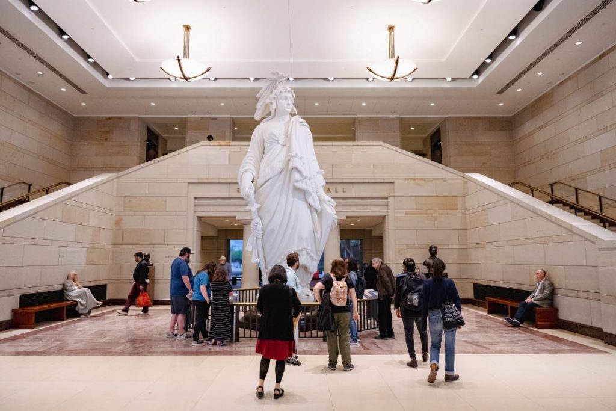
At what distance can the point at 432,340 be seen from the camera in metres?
4.18

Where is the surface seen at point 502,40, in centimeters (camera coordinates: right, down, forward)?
(599, -509, 1159)

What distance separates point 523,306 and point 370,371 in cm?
494

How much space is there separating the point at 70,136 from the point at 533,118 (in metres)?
19.6

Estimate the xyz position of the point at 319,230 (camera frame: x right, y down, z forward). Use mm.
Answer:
(182, 402, 6145)

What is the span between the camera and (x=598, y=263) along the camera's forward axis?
624 centimetres

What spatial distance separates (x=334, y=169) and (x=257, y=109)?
632 cm

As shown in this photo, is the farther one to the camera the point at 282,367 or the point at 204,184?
the point at 204,184

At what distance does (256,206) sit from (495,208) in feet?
25.4

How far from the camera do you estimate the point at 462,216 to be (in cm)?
1266

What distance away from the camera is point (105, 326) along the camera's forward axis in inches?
308

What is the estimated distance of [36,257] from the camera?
855 cm

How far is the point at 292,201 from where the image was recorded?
598cm

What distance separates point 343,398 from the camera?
3609mm

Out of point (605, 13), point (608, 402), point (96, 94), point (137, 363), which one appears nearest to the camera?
point (608, 402)

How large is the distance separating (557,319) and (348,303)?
548cm

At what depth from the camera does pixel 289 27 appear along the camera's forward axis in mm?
11344

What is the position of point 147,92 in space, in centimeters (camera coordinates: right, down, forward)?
(-628, -443, 1474)

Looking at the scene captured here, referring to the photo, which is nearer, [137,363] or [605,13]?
[137,363]

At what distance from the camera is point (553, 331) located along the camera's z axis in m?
7.17

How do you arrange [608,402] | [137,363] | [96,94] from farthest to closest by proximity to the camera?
[96,94]
[137,363]
[608,402]

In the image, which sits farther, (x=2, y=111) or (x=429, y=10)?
(x=2, y=111)

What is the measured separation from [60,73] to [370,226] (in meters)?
13.3
